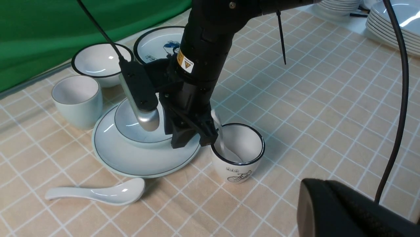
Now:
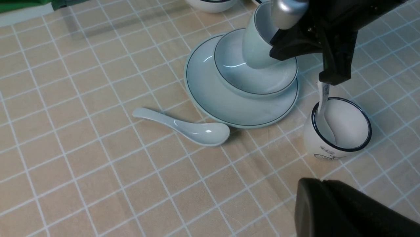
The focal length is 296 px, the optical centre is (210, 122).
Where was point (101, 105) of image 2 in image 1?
[11, 199]
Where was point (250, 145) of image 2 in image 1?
[171, 191]
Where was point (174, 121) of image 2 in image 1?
[91, 190]
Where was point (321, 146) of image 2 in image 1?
[227, 168]
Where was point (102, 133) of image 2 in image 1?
[15, 226]
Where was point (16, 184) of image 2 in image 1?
out of view
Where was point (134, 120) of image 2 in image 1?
[48, 203]
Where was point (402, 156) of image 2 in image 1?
[307, 158]
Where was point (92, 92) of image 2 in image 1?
[0, 189]
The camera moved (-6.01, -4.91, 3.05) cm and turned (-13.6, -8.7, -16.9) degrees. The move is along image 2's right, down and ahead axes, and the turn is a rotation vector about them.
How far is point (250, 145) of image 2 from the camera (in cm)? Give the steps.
Match in image 1: (171, 191)
Lens distortion: small
Without the rotation = (171, 191) rotated by (13.6, 8.7, 16.9) degrees = (209, 113)
Parallax in x = 209 - 250 = -41 px
Pixels from centre = 209 - 210 = -1 px
Depth = (focal length * move right - pixels from centre * move ahead) / parallax = (296 * (-6.01) - (-1) * 3.05) / (-41) = (-1778.96 - (-3.05)) / (-41) = -1775.91 / (-41) = 43.3 cm
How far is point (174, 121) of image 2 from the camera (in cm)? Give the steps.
Match in image 1: (91, 190)
Lens distortion: small
Without the rotation = (91, 190) rotated by (13.6, 8.7, 16.9) degrees = (138, 89)
Parallax in x = 138 - 174 = -36 px
Pixels from centre = 138 - 210 = -72 px
Depth = (focal length * move right - pixels from centre * move ahead) / parallax = (296 * (-6.01) - (-72) * 3.05) / (-36) = (-1778.96 - (-219.6)) / (-36) = -1559.36 / (-36) = 43.3 cm
